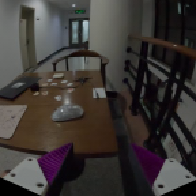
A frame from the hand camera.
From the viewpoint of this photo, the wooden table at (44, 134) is 0.36 metres away.
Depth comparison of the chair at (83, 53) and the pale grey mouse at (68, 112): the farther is the chair.
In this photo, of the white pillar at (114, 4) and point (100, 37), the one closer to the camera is the white pillar at (114, 4).
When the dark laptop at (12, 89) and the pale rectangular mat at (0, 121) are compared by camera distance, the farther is the dark laptop.
